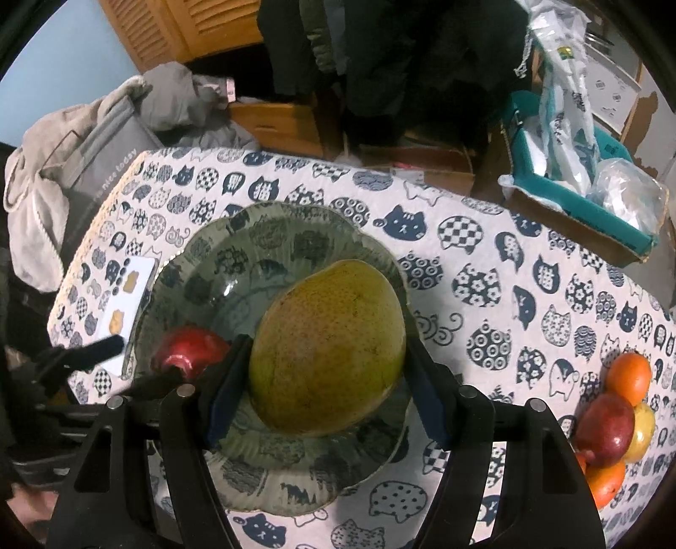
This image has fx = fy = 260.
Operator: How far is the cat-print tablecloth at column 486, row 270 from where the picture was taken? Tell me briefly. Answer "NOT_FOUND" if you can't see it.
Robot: About 18.0cm.
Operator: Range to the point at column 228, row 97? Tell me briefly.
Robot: The point at column 228, row 97 sits about 65.8cm away.
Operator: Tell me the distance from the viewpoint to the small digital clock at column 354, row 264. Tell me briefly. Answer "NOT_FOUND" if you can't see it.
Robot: NOT_FOUND
